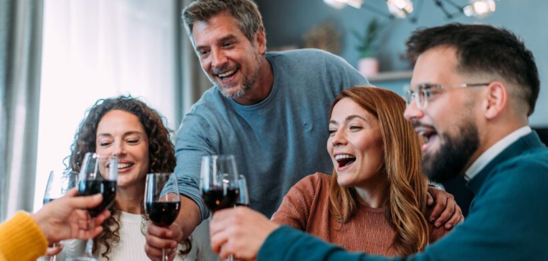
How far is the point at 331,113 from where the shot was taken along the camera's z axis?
2.12m

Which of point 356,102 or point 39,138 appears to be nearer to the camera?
point 356,102

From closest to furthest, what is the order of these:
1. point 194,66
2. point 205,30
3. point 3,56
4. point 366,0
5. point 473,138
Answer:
point 473,138
point 205,30
point 3,56
point 194,66
point 366,0

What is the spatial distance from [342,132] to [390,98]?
208 millimetres

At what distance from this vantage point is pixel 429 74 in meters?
1.36

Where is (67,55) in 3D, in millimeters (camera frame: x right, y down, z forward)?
(-1246, -451, 3471)

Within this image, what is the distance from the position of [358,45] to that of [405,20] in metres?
0.52

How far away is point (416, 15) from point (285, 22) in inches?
54.2

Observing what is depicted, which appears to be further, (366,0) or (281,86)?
(366,0)

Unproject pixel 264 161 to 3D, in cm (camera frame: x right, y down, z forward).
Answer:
(-4, 14, 253)

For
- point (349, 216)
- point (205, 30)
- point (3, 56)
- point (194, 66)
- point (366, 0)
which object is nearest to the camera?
point (349, 216)

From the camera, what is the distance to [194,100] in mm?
4711

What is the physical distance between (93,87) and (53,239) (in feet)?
7.62

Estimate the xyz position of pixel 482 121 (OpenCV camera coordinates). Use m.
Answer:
(0.47, -0.02, 1.30)

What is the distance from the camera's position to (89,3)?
372 cm

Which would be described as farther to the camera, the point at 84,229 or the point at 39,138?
the point at 39,138

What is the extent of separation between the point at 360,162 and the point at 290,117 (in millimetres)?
672

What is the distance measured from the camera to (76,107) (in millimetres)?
3475

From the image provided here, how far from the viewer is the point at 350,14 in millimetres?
5961

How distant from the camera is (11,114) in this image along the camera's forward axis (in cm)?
289

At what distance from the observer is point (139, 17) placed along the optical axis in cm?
430

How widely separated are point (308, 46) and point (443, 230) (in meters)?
4.24

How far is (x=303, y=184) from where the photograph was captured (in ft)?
6.82
